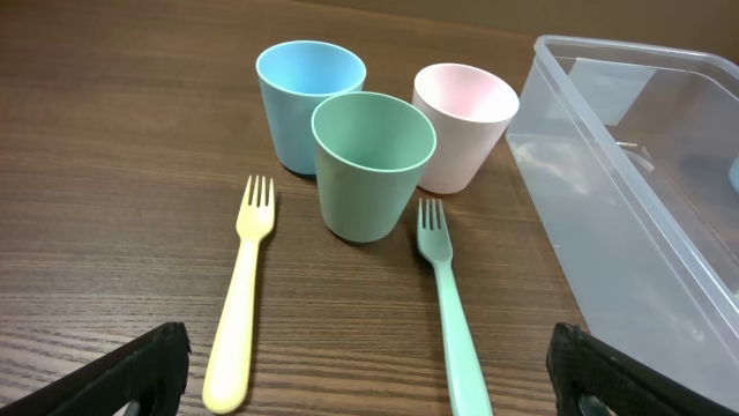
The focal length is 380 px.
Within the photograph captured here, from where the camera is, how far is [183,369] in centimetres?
9.3

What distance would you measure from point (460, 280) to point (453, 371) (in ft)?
0.221

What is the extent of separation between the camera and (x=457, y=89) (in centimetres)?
30.0

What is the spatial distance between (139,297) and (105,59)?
29.6 centimetres

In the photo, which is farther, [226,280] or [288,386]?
[226,280]

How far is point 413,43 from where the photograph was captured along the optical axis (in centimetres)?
49.9

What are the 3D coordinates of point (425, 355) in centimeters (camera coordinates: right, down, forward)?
(3.3, 8.8, 22.4)

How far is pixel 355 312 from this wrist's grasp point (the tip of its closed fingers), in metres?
0.145

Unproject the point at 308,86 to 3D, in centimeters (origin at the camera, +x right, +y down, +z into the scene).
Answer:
(-5.1, -10.1, 30.9)

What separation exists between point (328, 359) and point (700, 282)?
0.611 ft

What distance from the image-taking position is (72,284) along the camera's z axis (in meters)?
0.224

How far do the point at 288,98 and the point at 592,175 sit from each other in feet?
0.670

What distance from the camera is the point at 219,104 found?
0.360 m

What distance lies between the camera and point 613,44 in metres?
0.321

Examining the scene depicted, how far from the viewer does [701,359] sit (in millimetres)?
168

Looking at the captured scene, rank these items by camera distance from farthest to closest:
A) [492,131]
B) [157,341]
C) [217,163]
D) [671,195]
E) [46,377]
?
[671,195]
[217,163]
[492,131]
[46,377]
[157,341]

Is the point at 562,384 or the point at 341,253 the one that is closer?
the point at 562,384

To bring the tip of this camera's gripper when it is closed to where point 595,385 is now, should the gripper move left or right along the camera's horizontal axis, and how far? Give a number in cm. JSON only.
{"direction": "right", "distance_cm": 4.7}

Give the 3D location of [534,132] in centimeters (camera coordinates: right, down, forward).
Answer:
(14.0, -6.5, 32.0)

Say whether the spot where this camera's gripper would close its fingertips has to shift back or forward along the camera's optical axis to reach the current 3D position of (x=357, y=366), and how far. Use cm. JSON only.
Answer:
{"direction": "forward", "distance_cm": 11.9}

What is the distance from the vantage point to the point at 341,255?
0.263m

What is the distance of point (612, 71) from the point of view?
1.105 ft

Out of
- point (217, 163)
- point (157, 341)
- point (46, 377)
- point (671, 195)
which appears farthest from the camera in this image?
point (671, 195)

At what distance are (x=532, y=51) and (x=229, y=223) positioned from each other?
49.0 cm

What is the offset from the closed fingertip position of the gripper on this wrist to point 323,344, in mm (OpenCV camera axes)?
(-26, 46, 125)

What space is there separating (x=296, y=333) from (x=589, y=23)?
0.622 m

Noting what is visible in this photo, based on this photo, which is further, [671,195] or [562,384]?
[671,195]
